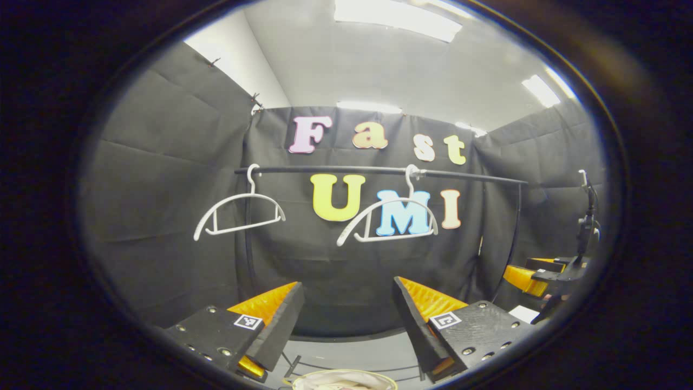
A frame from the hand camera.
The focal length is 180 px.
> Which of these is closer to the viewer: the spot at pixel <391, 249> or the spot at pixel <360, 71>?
The spot at pixel <391, 249>.
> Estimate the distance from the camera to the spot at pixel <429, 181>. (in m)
Approximately 1.105 metres.
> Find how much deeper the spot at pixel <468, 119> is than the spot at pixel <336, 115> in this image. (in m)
Approximately 1.062 metres.
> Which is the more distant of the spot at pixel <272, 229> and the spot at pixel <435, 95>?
The spot at pixel <435, 95>.
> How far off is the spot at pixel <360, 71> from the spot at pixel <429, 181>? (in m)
Approximately 1.961 metres.
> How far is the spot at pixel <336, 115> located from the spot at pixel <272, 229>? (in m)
Approximately 1.043 metres.
